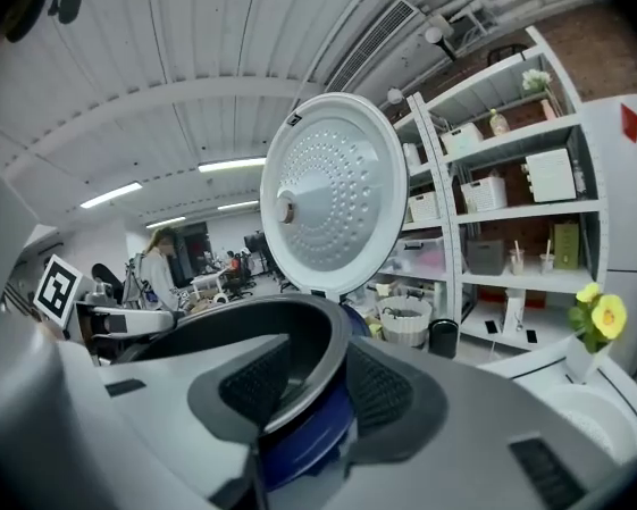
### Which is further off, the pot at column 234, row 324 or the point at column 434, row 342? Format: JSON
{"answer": "point at column 434, row 342"}

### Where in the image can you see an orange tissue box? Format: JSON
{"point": null}

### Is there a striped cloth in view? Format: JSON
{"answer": false}

